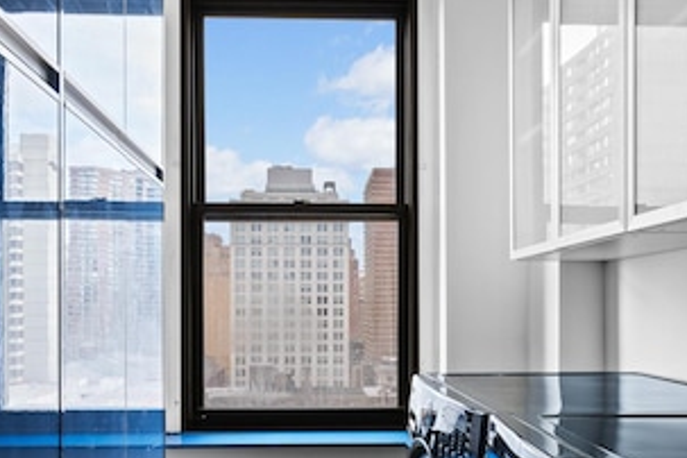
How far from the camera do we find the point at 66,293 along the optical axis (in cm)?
130

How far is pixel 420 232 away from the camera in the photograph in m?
2.88

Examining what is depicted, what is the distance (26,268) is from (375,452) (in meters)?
1.77

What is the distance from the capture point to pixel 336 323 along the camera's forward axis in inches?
114

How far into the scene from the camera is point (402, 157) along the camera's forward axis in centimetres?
299

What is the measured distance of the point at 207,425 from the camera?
2.77m

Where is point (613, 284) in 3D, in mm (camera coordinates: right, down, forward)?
(861, 183, 2382)

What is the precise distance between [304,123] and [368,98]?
0.27 metres

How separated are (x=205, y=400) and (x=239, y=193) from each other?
81 centimetres

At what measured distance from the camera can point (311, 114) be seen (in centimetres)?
298

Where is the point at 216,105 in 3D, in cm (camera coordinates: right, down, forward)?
(-49, -47, 294)

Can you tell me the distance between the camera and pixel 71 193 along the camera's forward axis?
1344 mm

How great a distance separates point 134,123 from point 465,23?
1.42m

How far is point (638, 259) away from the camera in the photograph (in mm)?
2225

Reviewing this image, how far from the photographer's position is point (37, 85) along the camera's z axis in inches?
48.0

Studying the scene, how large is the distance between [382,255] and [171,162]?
878 mm

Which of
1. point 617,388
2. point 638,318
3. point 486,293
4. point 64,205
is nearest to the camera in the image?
point 64,205

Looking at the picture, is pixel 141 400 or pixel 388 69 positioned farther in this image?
pixel 388 69

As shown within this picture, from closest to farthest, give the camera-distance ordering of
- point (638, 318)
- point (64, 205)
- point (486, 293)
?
point (64, 205) < point (638, 318) < point (486, 293)

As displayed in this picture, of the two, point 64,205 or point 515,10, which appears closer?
point 64,205

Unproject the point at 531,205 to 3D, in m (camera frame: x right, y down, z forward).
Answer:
(0.55, -0.06, 2.22)

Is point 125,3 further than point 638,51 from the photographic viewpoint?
Yes

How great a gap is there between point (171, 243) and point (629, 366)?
5.43 ft
